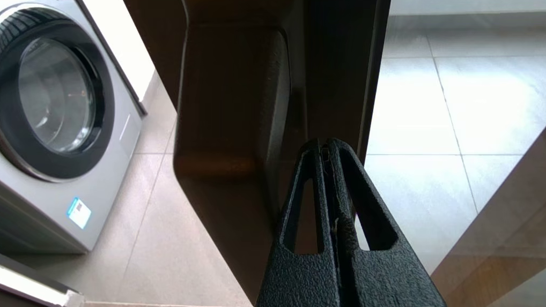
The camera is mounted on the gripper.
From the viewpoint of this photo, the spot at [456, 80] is one hundred fifty-one centimetres away.
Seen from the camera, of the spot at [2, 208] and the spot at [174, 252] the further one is the spot at [174, 252].
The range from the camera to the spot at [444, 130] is one hundred thirty-eight centimetres.
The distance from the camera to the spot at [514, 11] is one hundred sixty-one centimetres.
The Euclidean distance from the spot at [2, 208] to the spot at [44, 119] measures twenty-seven centimetres.
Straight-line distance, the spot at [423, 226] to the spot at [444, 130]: forty-five centimetres.
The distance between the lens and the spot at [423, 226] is one hundred sixteen centimetres.
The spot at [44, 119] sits one hundred eight centimetres from the camera.
